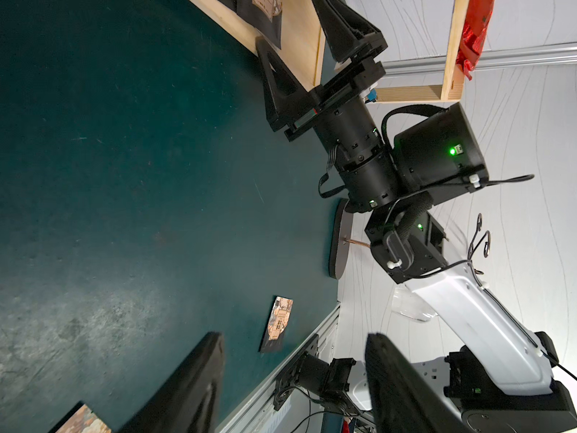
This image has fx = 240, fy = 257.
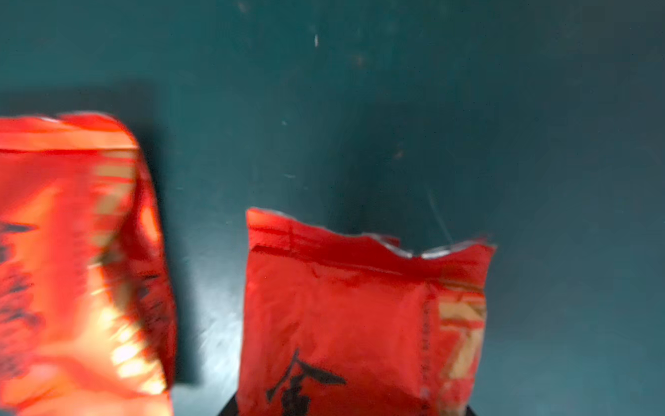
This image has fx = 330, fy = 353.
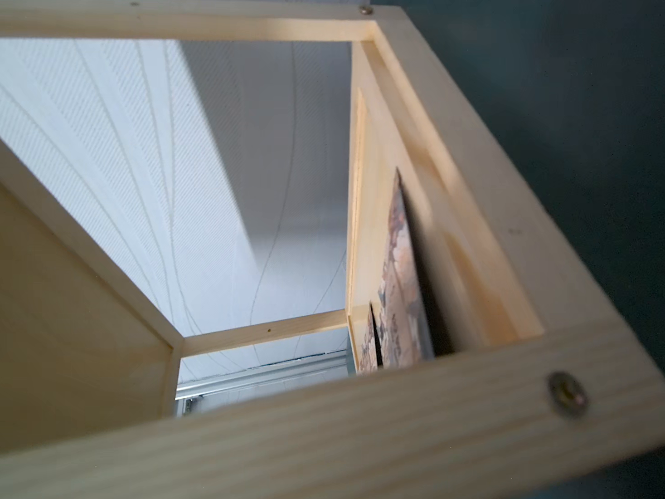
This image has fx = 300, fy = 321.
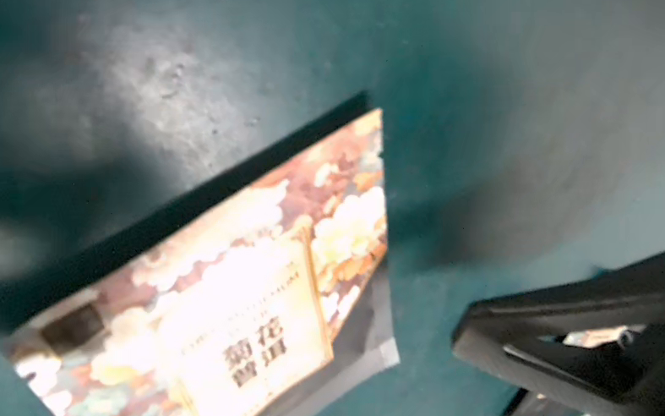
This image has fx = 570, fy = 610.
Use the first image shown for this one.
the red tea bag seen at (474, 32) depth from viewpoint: 9 in
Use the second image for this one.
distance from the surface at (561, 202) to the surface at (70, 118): 7 in
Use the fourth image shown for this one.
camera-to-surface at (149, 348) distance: 5 in
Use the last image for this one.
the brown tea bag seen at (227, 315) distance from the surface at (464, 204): 3 in
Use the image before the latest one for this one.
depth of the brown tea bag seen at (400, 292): 5 in
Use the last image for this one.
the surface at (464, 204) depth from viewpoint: 6 in
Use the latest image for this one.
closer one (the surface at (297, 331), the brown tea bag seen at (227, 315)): the brown tea bag seen at (227, 315)
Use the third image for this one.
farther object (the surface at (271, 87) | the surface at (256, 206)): the surface at (256, 206)
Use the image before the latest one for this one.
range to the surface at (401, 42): 5 in
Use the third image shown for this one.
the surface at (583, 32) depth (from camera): 2 in
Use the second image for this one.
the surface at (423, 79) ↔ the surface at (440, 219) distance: 2 in
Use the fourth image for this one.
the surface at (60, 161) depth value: 3 in
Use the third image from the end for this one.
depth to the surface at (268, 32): 5 in
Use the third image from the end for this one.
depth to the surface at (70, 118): 4 in
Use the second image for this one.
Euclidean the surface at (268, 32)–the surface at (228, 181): 2 in
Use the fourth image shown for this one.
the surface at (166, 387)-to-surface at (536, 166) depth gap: 2 in
